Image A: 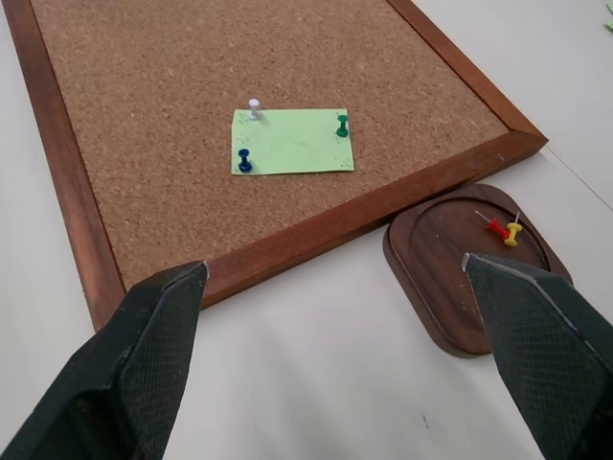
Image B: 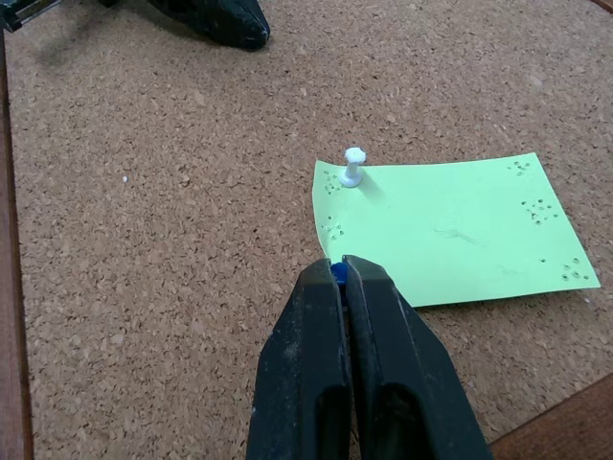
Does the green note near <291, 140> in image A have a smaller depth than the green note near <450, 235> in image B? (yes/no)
No
